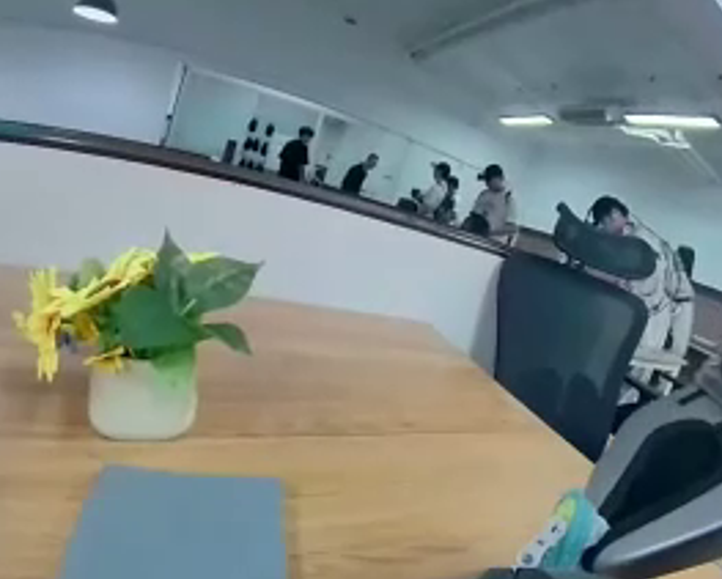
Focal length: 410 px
The spot at pixel (341, 78) lies at roughly 5.29 m from the camera.
Between the spot at pixel (476, 308) and the spot at pixel (487, 423), the one more in the foreground is the spot at pixel (487, 423).
Of the pair the spot at pixel (303, 75) and the spot at pixel (275, 382), the one farther out is the spot at pixel (303, 75).
The distance from the camera to the spot at pixel (190, 119) is 5.54 m.
The distance from the camera to the spot at pixel (564, 45) is 3.72 m.
The segment joining the spot at pixel (487, 423) and the spot at pixel (190, 119) has a length of 6.03 m.
